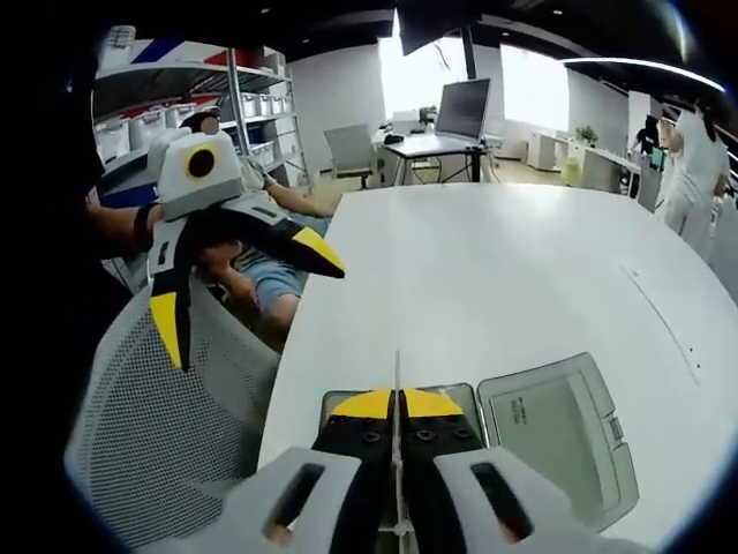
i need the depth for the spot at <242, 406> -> about 20.1 cm
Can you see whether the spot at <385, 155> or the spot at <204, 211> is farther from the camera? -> the spot at <385, 155>
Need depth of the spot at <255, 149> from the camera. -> about 193.1 cm
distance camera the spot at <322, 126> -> about 364.0 cm
